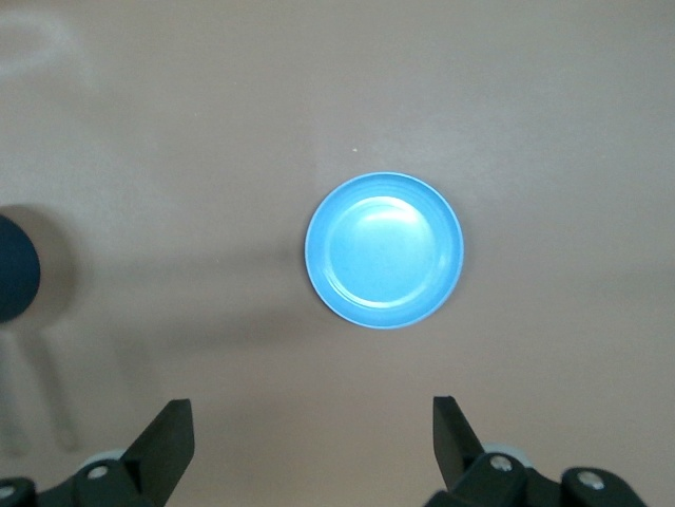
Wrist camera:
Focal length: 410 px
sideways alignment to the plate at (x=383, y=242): 70 millimetres to the right
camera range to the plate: 528 millimetres
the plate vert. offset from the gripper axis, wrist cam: 34 millimetres up
